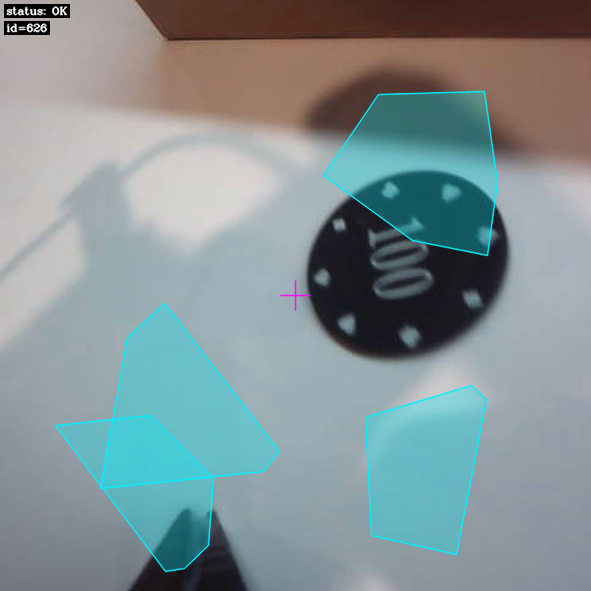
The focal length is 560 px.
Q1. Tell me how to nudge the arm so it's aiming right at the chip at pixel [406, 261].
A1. That's 3.9 cm right and 3.0 cm up.

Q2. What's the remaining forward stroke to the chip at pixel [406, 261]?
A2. 3.5 cm in the pointing direction.

